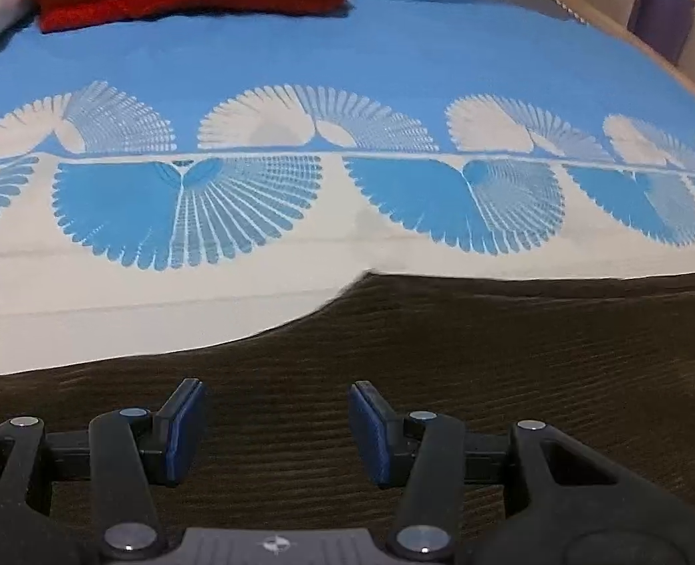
Please compare the spot at (654,130) and the spot at (29,333) and say which is nearer to the camera.
spot at (29,333)
Please report the distance between the lens and the spot at (131,134). (in centimeters) Number only.
47.6
If I'm looking through this camera, how far away is the spot at (479,82), in centimeters? Number only.
68.7
